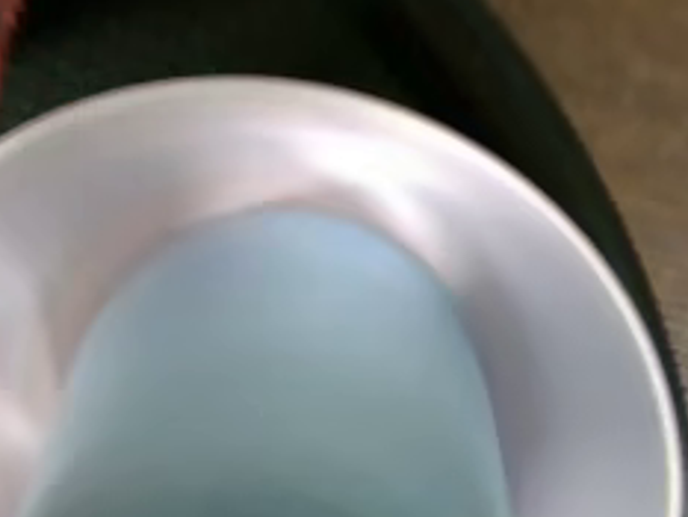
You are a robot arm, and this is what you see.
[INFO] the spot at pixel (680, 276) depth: 0.18m
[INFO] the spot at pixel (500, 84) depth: 0.15m
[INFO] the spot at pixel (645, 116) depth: 0.18m
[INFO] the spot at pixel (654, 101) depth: 0.18m
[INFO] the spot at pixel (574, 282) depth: 0.13m
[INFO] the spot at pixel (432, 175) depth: 0.13m
